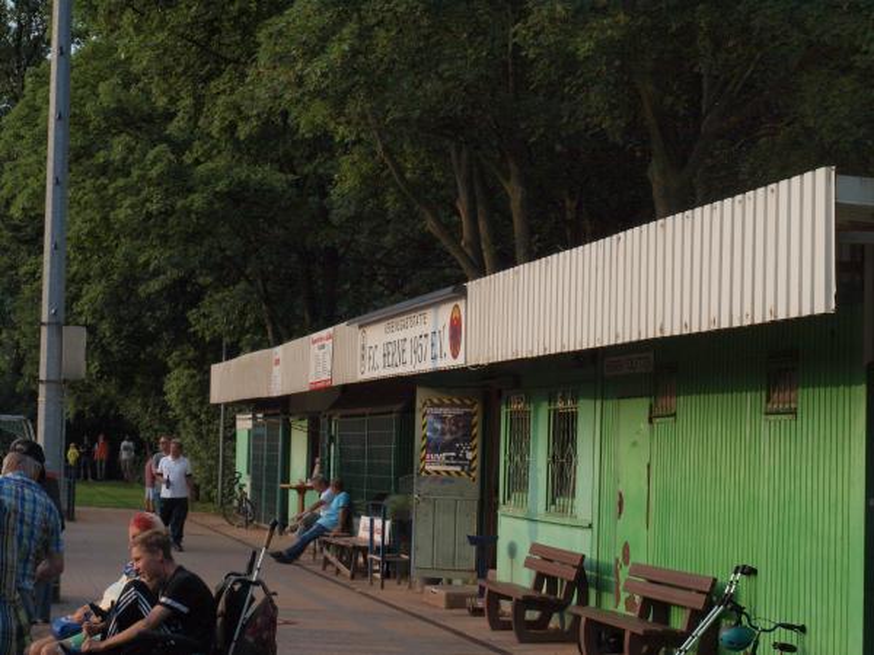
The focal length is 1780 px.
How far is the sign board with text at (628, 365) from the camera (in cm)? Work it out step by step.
Edge pixels: (603, 367), (653, 361)
Actual size ≈ 41.2 cm
Apparent size = √((653 - 603)² + (367 - 361)²) = 50 px
Depth = focal length · actual size / apparent size = 1780 · 41.2 / 50 = 1466.7 cm
